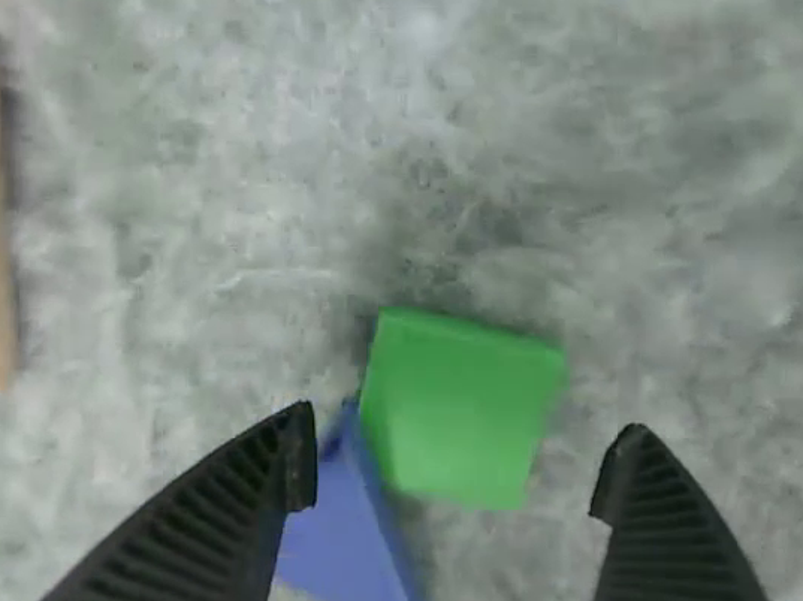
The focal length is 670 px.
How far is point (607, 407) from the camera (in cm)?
14.1
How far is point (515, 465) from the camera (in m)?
0.13
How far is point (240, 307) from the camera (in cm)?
13.5
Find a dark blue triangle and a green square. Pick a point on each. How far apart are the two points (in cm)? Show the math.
Dark blue triangle: pixel (343, 553), depth ≈ 13.7 cm
Green square: pixel (459, 393), depth ≈ 13.1 cm
Gap across the image ≈ 4.0 cm
Depth gap = 13.7 − 13.1 = 0.6 cm
Distance = √(gap across the image² + depth gap²) = √(4.0² + 0.6²) = 4.0 cm
